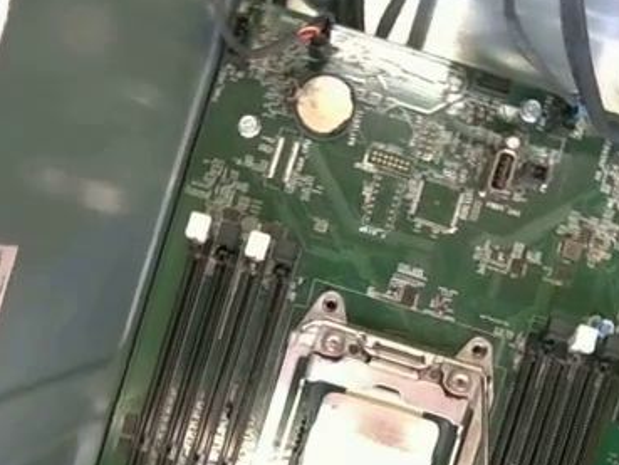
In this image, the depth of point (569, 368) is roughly 22.9 cm.
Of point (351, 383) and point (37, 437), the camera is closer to point (37, 437).
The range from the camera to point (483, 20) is 25.7 cm.
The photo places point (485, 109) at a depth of 24.1 cm.
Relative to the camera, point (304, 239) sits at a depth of 23.9 cm.
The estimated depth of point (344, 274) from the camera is 23.7 cm.
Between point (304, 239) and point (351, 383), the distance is 5.4 cm.
